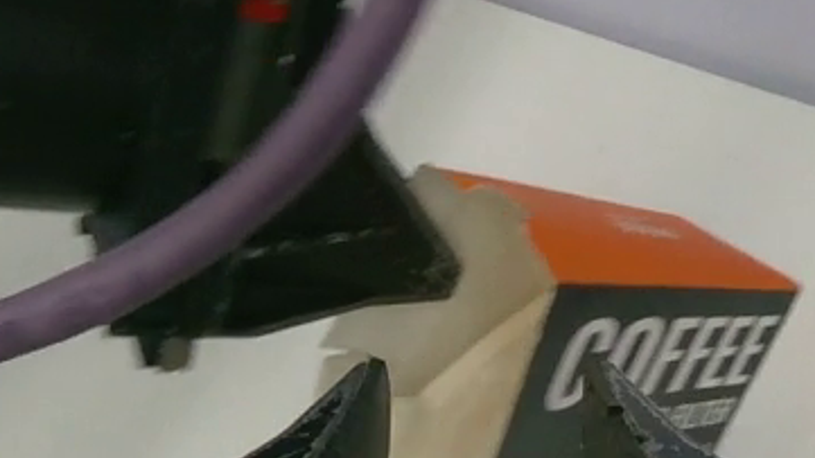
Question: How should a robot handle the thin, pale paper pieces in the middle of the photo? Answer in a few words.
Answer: Gently, to avoid tearing or creasing them.

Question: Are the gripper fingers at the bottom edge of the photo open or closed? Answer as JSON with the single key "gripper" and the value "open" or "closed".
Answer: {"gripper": "open"}

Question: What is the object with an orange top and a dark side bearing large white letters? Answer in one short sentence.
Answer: It is a box of coffee filters.

Question: left shift needed to align gripper with the carton at 662,362? True or false?
Answer: False.

Question: tcp to the carton at 662,362 along the approach axis, how far
Roughly is fine.
Answer: Approximately 61 mm.

